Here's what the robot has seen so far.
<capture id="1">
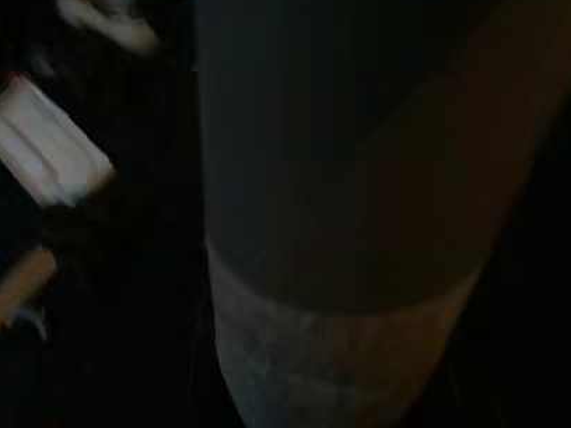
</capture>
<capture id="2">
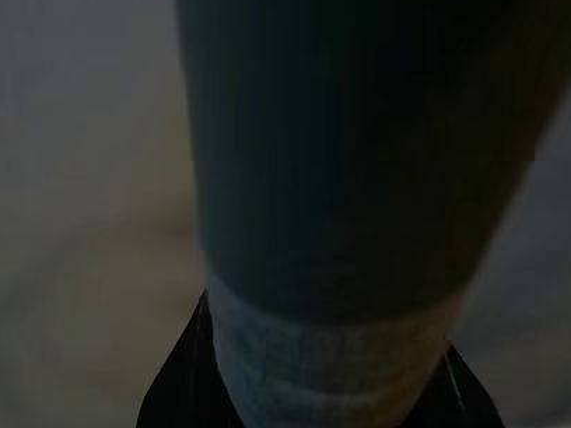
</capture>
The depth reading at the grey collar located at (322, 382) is 5.7 centimetres.
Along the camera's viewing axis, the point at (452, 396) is 7.0 centimetres out.
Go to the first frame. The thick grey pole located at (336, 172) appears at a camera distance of 4.1 centimetres.
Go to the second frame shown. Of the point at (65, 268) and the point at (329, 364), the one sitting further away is the point at (65, 268).
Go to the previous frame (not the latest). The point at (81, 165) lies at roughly 68.3 centimetres from the camera.
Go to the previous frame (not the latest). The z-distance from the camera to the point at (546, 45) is 3.6 centimetres.
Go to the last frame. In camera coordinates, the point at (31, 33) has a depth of 20.1 centimetres.
